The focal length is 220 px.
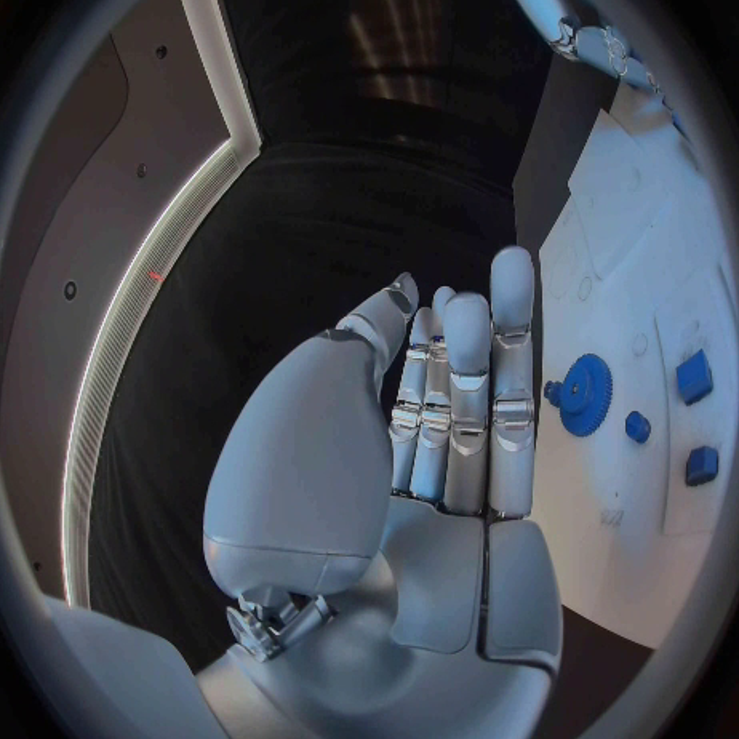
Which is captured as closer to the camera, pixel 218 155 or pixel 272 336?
pixel 272 336

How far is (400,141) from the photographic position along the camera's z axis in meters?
0.754

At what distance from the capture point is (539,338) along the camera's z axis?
268 millimetres

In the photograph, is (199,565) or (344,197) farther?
(344,197)

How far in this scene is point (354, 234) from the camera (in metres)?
0.689

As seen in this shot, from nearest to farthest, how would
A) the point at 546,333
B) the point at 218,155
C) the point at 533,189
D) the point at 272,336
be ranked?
the point at 546,333, the point at 533,189, the point at 272,336, the point at 218,155

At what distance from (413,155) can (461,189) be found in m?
0.278

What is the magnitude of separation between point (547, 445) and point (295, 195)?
108.1cm

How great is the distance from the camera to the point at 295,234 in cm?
75.0

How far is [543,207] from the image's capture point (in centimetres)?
30.0

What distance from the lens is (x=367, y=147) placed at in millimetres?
841

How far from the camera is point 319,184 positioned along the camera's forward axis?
2.668 feet

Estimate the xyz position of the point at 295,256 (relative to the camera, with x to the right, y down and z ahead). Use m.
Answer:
(-0.266, -0.323, 0.716)

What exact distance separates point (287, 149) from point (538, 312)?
1455mm

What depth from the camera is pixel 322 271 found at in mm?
672

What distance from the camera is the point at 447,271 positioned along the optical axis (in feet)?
1.964

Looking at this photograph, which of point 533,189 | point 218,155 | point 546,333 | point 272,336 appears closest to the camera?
point 546,333

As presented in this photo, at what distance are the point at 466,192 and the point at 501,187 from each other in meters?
0.173

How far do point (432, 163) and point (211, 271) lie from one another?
1.057m

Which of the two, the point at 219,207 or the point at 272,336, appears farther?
the point at 219,207

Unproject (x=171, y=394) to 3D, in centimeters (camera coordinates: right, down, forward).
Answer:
(-80.5, 8.2, 67.1)

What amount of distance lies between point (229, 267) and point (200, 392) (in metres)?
0.445

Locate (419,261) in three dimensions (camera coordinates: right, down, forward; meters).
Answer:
(0.152, -0.261, 0.620)
